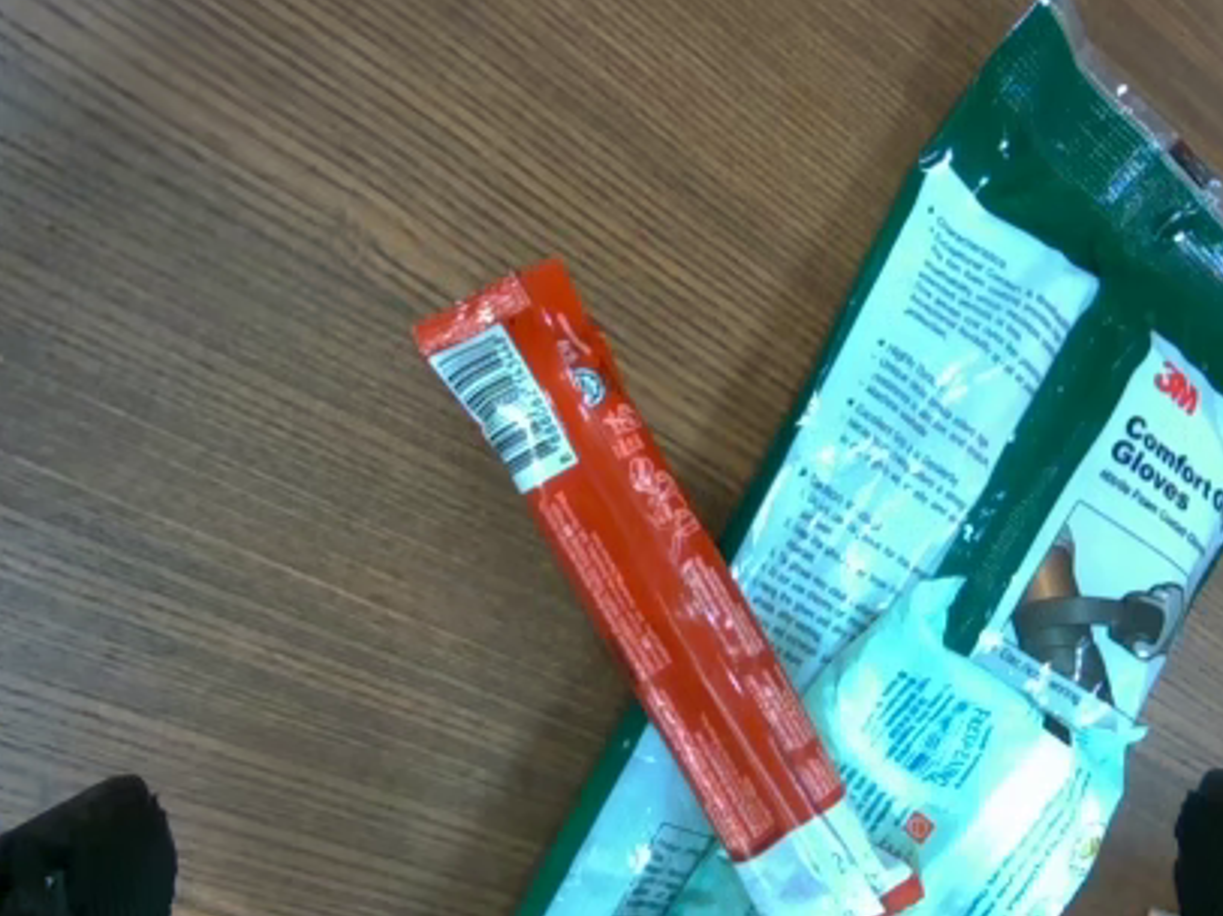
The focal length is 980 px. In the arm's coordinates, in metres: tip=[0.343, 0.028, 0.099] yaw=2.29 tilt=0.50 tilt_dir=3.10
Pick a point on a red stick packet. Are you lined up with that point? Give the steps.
Red stick packet: pixel (513, 348)
Where the gripper would land: (480, 596)
Gap right in the image ≈ 0.007 m
Gap up in the image ≈ 0.050 m
Image right, in the arm's axes = (cos(yaw), sin(yaw)) = (cos(2.29), sin(2.29)) = (-0.659, 0.752)
Image up, in the arm's axes = (-sin(yaw), cos(yaw)) = (-0.752, -0.659)
Move = gap right × image right + gap up × image up = 0.007 × (-0.659, 0.752) + 0.050 × (-0.752, -0.659) = (-0.042, -0.028) m
Target = tip + move = (0.343, 0.028) + (-0.042, -0.028) = (0.301, 0.000) m
Length of the move = √((-0.042)² + (-0.028)²) = 0.050 m
Lined up (within 0.02 m)? 0.050 ≥ 0.02, so no
